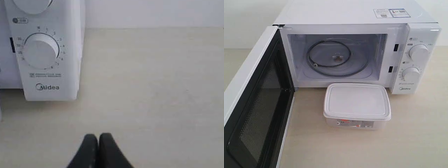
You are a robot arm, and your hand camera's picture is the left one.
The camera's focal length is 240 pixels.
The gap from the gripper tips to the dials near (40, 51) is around 22.6 centimeters.
